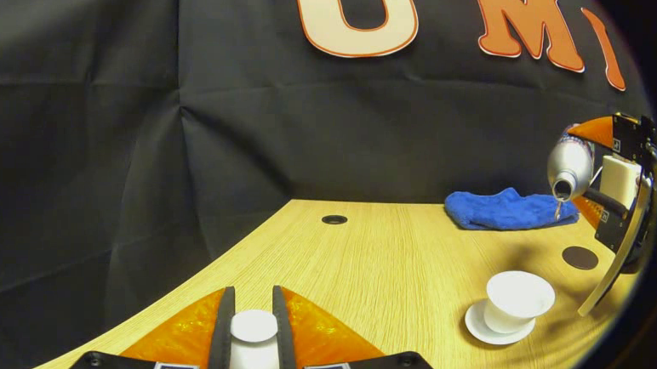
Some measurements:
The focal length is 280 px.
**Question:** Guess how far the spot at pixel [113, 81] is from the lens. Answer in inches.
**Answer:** roughly 15.1 in

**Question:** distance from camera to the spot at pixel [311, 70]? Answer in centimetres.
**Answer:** roughly 61.8 cm

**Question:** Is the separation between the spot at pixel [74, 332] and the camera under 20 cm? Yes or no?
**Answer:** no

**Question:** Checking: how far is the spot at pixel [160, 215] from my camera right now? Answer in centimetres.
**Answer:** roughly 55.3 cm

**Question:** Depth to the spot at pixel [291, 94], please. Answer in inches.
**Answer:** roughly 25.4 in

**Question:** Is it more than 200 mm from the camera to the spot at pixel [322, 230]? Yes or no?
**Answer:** yes

